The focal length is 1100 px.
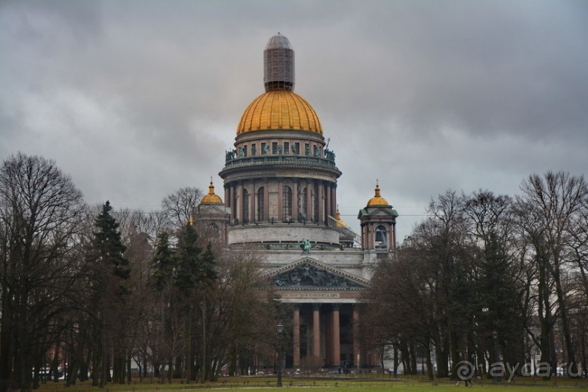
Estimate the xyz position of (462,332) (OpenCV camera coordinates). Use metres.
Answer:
(11.83, 9.61, 77.12)

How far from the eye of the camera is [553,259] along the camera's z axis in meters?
75.9

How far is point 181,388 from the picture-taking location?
60.0 m

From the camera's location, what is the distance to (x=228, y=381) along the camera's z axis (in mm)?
77000

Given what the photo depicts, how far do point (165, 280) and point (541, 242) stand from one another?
2579 centimetres

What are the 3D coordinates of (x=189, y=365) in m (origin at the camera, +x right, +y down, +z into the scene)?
(-6.86, 11.07, 71.69)

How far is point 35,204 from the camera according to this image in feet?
196

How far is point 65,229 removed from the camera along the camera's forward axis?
250 feet

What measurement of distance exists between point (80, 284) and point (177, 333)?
507 inches

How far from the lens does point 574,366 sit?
7656 cm

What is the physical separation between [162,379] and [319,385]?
12.5 m

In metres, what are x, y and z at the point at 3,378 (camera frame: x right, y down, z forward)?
(-15.55, 9.76, 58.66)

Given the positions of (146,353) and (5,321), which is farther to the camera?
(146,353)

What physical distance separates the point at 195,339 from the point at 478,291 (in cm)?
2038

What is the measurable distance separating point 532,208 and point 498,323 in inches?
369

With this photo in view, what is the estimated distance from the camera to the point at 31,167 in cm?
6138

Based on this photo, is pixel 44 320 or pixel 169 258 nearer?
pixel 44 320

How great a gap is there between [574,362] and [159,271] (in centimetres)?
2864

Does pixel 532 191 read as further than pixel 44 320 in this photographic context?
Yes

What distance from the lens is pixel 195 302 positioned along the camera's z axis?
76000mm

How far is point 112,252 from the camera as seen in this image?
6688cm
